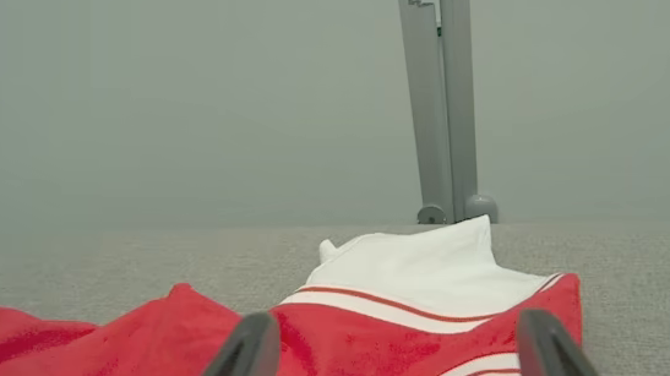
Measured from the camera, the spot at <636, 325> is two hundred eighty-two millimetres away.
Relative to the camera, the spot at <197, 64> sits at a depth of seven hundred sixty-five millimetres.
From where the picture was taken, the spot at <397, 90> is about seven hundred nine millimetres away.
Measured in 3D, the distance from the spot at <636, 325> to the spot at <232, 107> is five hundred eighty-seven millimetres.
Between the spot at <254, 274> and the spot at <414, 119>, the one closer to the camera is the spot at <254, 274>.
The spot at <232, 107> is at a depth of seven hundred seventy-five millimetres.
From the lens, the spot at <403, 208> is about seven hundred sixty-five millimetres away.
